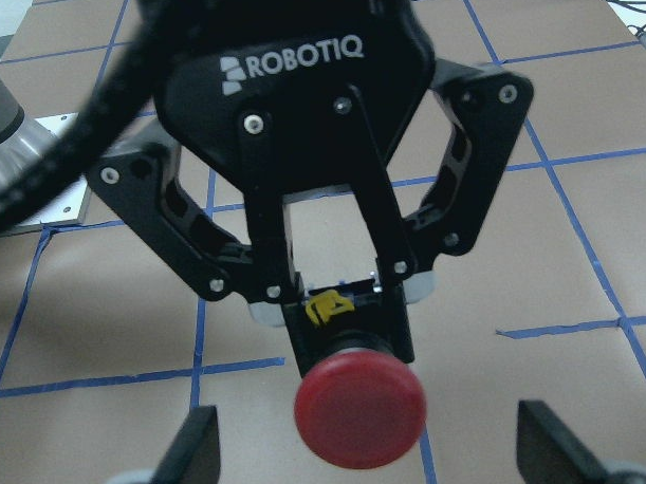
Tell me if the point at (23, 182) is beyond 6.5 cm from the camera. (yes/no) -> Yes
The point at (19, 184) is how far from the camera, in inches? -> About 6.2 in
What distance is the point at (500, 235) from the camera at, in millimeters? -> About 627 mm
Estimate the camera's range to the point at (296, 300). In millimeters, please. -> About 210 mm
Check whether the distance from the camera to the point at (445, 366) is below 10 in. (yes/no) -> No
